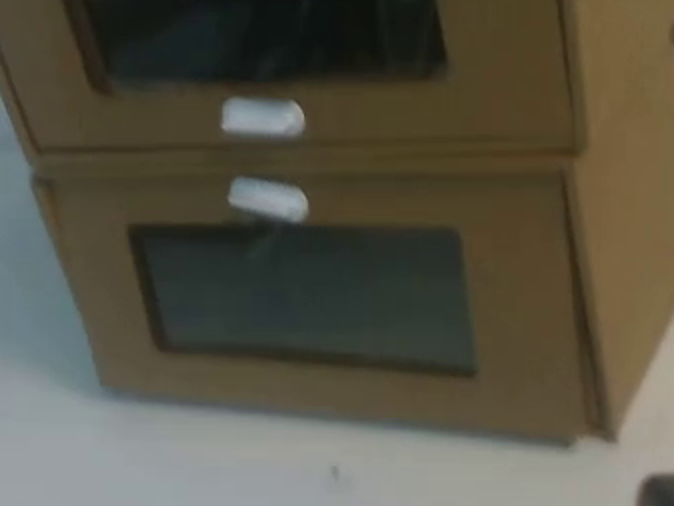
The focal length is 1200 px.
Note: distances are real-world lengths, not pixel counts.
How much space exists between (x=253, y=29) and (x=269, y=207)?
0.082 metres

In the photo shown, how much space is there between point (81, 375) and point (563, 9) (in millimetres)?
384

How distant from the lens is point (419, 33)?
47.1 centimetres

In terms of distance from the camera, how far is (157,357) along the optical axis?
2.097ft

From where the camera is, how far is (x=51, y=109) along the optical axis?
572mm

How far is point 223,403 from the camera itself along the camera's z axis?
63.9 centimetres

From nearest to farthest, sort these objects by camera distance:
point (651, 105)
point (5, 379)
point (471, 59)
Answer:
point (471, 59) → point (651, 105) → point (5, 379)

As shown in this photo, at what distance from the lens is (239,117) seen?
0.524m

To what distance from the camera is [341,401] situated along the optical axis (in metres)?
0.597

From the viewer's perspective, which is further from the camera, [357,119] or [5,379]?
[5,379]

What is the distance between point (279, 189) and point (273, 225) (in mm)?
26

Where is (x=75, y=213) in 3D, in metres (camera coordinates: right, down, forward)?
(-0.132, -0.020, 0.605)

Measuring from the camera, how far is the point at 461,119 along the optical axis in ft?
1.581

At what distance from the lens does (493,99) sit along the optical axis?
18.55 inches

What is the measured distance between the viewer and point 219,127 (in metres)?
0.534

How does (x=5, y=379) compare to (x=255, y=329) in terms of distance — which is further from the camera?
(x=5, y=379)

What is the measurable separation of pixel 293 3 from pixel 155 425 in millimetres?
256

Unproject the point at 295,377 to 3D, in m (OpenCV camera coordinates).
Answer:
(-0.021, 0.062, 0.602)

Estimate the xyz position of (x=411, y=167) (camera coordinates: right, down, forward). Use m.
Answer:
(0.030, -0.035, 0.503)

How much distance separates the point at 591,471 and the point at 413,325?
0.101 m

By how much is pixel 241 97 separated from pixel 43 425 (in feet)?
0.819

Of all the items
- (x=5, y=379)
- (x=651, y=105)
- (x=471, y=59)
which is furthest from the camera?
(x=5, y=379)
